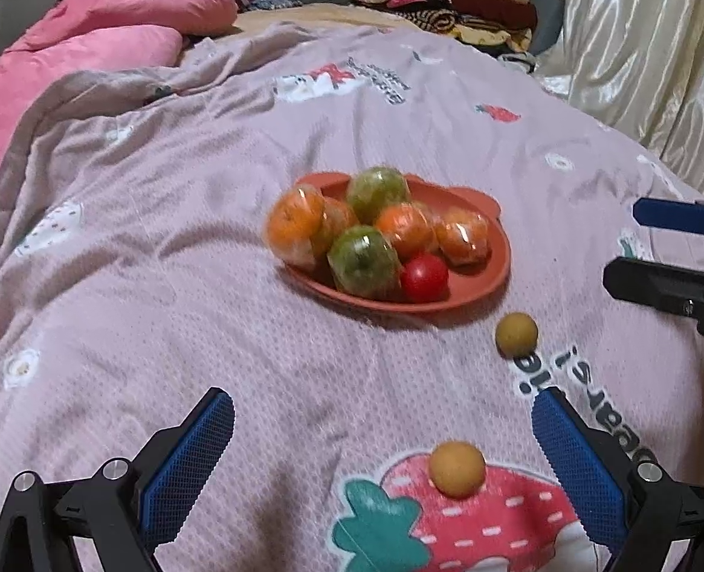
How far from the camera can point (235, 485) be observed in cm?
13.9

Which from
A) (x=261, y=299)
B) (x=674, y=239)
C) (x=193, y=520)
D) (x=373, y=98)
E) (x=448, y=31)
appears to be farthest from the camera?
(x=448, y=31)

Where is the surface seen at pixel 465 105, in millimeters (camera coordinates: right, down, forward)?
(149, -246, 446)

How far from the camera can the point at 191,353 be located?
181 mm

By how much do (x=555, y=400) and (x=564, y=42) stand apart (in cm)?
190.2

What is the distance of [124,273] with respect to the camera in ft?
0.735

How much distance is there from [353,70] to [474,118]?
245 millimetres

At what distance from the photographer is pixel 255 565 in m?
0.119

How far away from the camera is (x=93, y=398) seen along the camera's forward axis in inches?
6.17

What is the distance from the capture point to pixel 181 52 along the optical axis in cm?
71.9

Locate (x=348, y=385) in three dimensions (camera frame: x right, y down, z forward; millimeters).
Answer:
(-2, 50, 182)

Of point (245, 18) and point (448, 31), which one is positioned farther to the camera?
point (448, 31)

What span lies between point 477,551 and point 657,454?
12.9 cm

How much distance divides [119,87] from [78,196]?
16.9 centimetres

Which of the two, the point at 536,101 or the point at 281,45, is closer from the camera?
the point at 536,101

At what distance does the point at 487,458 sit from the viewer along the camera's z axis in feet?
0.532

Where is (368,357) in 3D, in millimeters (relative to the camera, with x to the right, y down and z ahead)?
(9, 38, 195)

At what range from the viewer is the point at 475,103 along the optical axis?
45.6cm

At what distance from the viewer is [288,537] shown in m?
0.130

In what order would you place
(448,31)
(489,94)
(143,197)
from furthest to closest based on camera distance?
1. (448,31)
2. (489,94)
3. (143,197)

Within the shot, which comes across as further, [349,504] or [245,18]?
[245,18]

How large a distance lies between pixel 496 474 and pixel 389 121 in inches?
14.19

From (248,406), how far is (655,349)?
0.265 m
